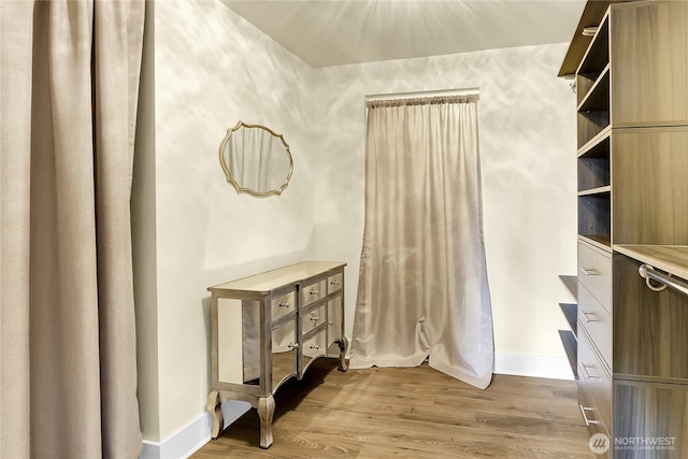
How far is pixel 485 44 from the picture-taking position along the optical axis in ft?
11.2

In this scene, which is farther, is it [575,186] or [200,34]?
[575,186]

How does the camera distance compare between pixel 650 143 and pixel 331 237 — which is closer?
pixel 650 143

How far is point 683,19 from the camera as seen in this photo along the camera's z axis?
5.36 feet

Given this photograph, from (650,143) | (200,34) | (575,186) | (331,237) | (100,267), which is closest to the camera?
(650,143)

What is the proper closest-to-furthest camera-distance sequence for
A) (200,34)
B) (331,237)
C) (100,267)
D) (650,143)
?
(650,143) → (100,267) → (200,34) → (331,237)

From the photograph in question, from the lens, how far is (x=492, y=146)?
3572 millimetres

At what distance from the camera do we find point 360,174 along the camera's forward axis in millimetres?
3928

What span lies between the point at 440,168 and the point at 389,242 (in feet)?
2.34

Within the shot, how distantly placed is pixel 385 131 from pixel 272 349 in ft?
6.73

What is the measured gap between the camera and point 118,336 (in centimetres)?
202

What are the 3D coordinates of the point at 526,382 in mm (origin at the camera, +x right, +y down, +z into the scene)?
(1326, 1111, 3402)

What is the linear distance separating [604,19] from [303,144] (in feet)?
8.02

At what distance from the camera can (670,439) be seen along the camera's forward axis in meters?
1.65

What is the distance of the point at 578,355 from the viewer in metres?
2.56

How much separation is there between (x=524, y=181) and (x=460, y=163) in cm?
48

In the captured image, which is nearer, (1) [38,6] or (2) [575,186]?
(1) [38,6]

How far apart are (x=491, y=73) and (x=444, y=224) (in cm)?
120

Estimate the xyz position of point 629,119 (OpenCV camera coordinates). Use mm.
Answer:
(1016, -390, 1664)

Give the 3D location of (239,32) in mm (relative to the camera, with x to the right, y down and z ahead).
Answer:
(-649, -1218, 2896)

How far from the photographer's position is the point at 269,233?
10.7ft

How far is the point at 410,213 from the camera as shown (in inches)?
148

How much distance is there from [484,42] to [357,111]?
1.11 meters
